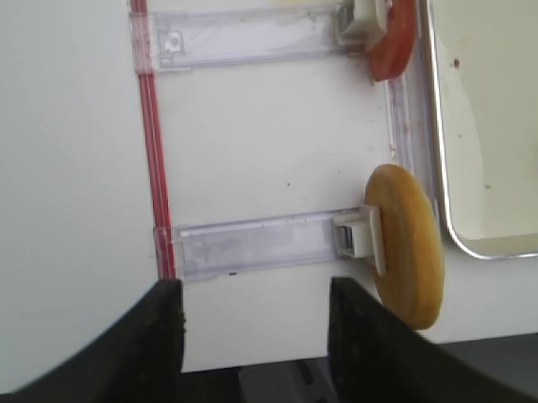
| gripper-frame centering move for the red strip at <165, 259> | Left by 58 millimeters, down by 77 millimeters. |
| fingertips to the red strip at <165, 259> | 198 millimeters. |
